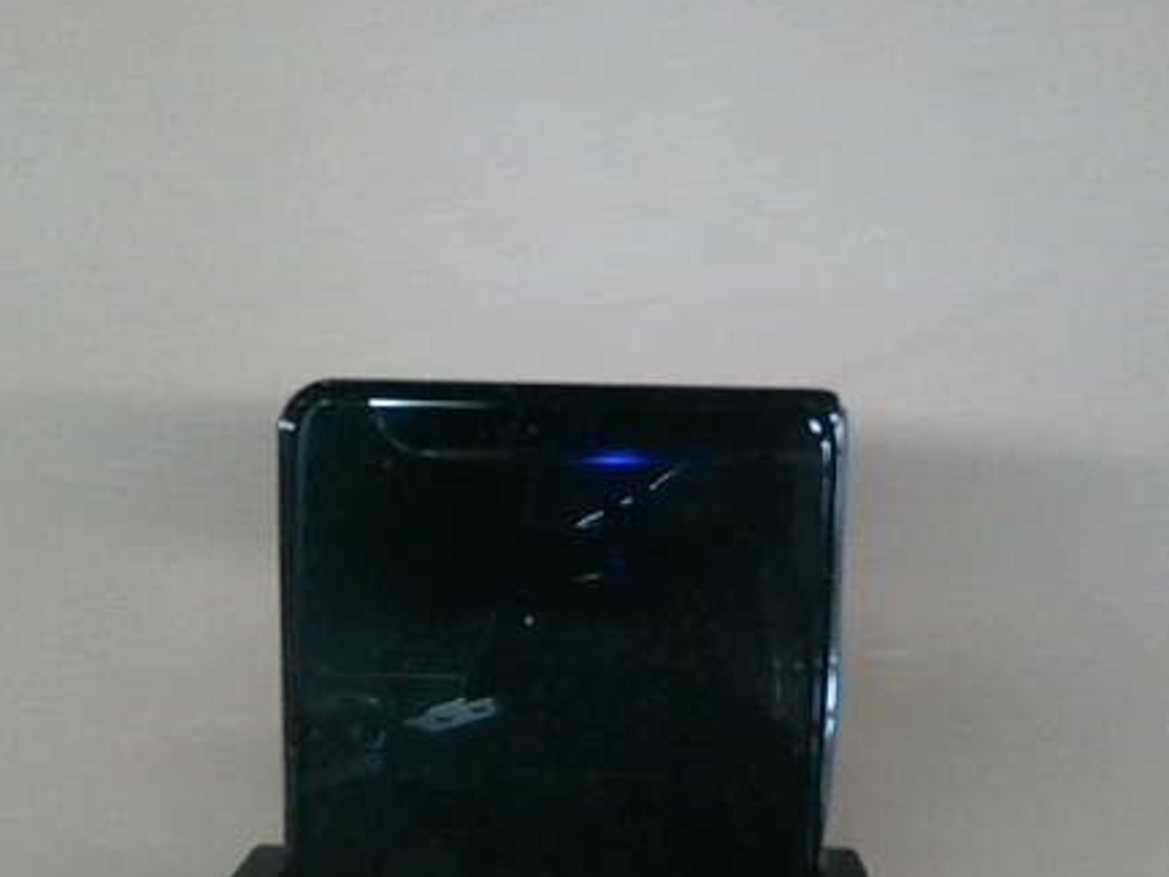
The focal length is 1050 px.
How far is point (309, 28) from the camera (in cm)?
20.7
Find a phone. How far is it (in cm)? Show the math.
Location: (561, 591)
Edge pixels: (288, 765), (827, 768)
Size in the image = sqrt((827 - 288)^2 + (768 - 765)^2) = 539 px
Real size: about 6.8 cm
Depth = focal length * real size / size in the image = 1050 * 6.8 / 539 = 13.2 cm
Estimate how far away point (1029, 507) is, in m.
0.22
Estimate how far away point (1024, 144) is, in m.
0.21
